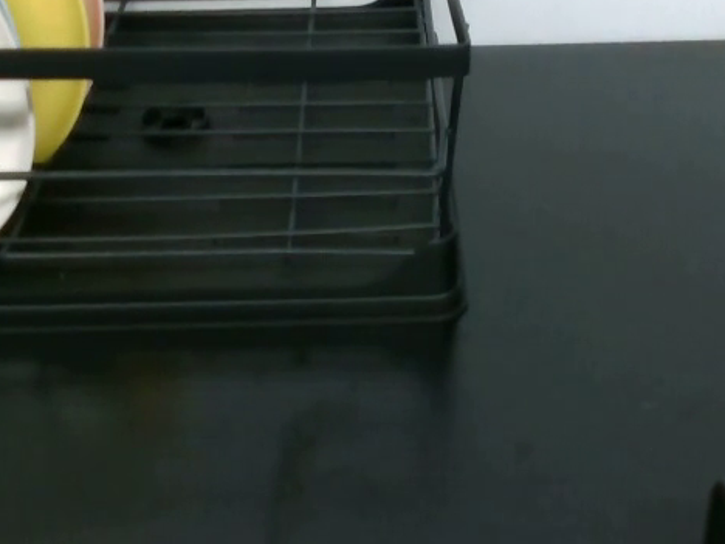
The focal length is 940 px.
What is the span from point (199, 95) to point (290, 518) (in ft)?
0.992

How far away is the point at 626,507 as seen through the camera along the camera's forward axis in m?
0.361

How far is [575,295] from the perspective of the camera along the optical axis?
1.482 feet

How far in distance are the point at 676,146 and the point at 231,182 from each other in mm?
261

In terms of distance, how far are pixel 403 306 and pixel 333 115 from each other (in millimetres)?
165

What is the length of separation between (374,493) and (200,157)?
0.236 metres

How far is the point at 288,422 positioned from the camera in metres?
0.390

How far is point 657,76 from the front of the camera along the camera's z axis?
0.613 m

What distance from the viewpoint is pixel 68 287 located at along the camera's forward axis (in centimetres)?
44.0

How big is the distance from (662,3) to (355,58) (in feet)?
1.247

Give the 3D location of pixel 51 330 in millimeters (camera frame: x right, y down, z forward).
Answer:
(-139, 26, 428)

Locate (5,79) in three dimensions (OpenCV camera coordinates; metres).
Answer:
(-0.134, -0.072, 0.364)

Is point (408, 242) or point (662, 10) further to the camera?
point (662, 10)

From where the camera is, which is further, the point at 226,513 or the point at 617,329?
the point at 617,329

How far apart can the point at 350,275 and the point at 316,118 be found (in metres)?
0.140

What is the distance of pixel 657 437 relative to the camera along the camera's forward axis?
0.387m

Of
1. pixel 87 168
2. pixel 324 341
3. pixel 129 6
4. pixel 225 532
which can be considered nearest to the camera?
pixel 225 532

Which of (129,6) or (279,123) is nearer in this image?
(279,123)

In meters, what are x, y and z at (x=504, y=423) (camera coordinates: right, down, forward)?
(0.060, 0.064, 0.391)

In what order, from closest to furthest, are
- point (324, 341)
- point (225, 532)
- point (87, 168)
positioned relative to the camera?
point (225, 532) → point (324, 341) → point (87, 168)

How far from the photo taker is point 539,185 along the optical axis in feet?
1.704

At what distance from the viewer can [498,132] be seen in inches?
21.99

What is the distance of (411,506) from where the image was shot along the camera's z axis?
360 millimetres
